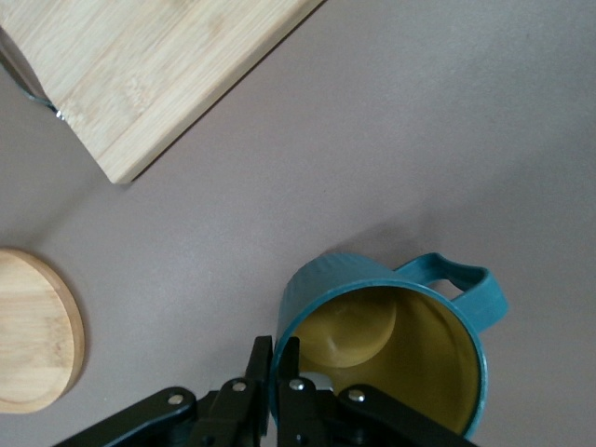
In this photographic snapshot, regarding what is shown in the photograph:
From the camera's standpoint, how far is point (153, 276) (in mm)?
258

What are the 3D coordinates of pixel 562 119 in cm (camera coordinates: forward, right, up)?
(19.7, 14.5, 5.8)

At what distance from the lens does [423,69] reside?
20.8 cm

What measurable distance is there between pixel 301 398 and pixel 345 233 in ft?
0.42

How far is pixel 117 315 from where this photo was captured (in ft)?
0.88

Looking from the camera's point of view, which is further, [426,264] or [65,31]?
[65,31]

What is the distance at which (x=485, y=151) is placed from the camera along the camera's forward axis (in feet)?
0.68

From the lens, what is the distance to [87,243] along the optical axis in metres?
0.27

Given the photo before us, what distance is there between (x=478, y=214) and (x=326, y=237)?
91 mm

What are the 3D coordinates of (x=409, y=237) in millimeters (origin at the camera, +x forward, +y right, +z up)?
(219, 66, -8)

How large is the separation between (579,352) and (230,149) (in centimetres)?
24.3

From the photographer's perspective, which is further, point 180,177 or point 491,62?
point 180,177

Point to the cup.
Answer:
[382,354]

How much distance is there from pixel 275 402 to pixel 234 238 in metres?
0.13

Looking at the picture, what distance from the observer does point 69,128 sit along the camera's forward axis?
0.831ft

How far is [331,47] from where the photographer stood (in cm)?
21.2

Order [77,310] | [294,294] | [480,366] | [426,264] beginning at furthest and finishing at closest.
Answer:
[77,310], [426,264], [294,294], [480,366]

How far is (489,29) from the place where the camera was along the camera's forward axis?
19.9 cm
